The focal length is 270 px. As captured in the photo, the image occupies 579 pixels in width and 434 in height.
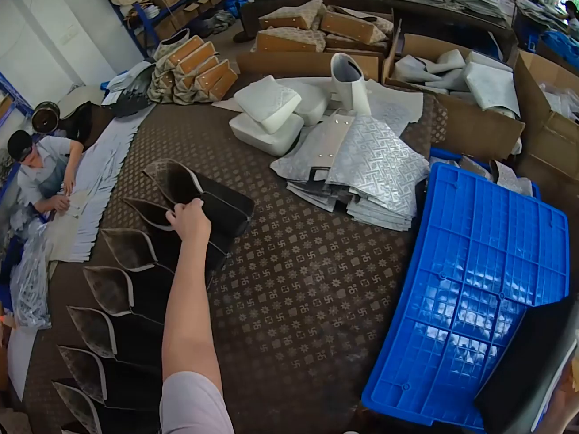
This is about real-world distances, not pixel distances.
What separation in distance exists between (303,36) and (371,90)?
1.465ft

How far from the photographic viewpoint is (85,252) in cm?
92.1

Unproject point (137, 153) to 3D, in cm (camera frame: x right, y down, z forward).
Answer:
(-73.9, -32.4, 115.8)

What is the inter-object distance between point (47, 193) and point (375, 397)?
74.84 inches

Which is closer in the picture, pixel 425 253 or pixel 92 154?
pixel 425 253

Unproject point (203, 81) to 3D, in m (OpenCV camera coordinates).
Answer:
(-0.393, -0.636, 1.110)

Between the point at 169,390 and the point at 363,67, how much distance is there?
4.008ft

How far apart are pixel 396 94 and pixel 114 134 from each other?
1.498 m

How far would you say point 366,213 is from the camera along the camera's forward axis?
737mm

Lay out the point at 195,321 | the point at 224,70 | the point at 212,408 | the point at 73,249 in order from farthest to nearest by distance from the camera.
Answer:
the point at 224,70 → the point at 73,249 → the point at 195,321 → the point at 212,408

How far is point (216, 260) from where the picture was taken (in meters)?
0.775

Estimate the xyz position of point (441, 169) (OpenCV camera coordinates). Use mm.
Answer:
(453, -148, 717)

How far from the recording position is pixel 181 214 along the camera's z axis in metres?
0.553

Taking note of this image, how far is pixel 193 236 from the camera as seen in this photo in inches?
19.77

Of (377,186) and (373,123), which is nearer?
(377,186)

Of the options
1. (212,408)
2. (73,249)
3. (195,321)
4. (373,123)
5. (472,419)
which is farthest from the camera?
(73,249)

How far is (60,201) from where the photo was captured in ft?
3.538

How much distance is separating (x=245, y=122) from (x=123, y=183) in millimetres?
633

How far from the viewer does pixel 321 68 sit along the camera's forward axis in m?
1.076

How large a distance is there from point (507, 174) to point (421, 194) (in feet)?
2.393

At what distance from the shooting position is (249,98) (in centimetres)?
90.3

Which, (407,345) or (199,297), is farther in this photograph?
(407,345)

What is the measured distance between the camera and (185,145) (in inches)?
42.84
